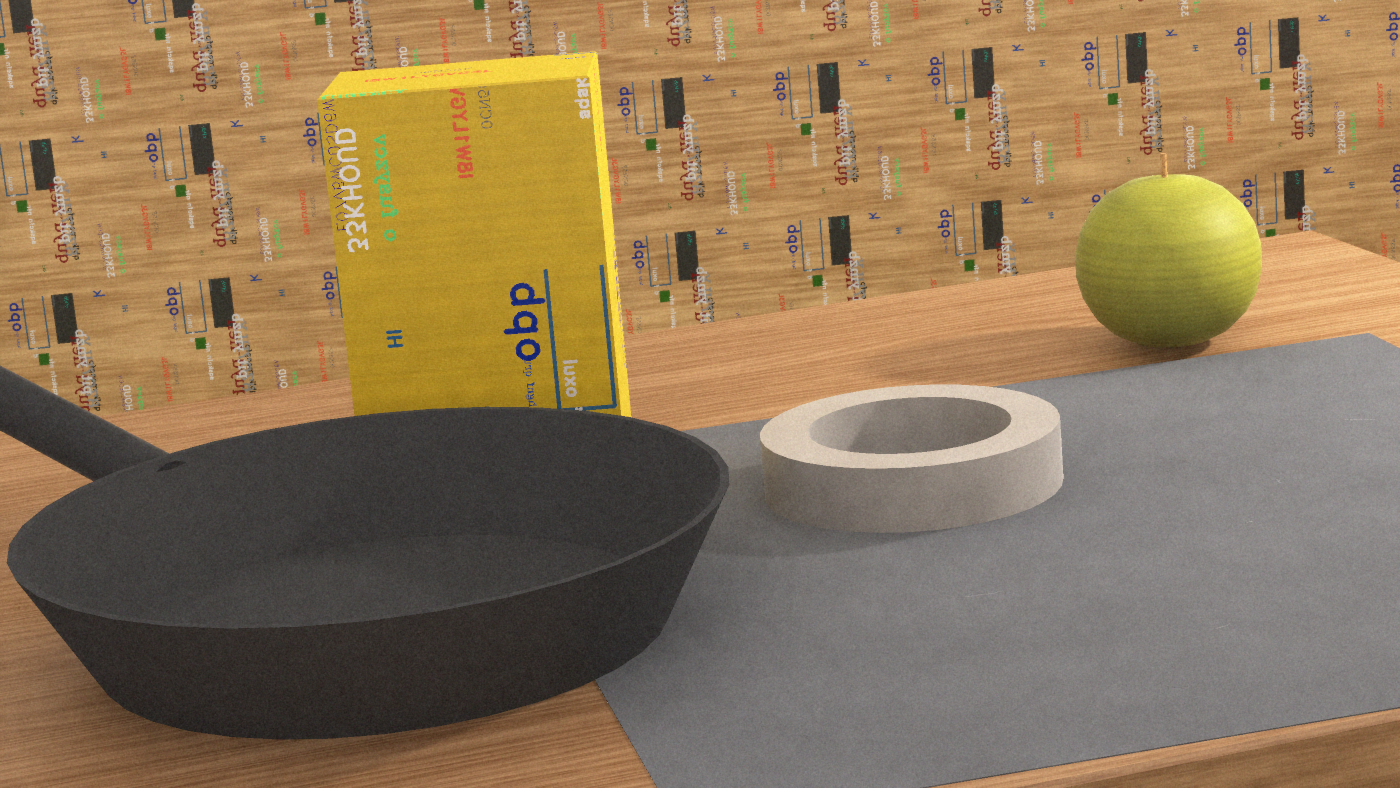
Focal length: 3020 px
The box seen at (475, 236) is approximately 10 centimeters in width.
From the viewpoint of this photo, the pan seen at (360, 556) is 109 centimeters away.
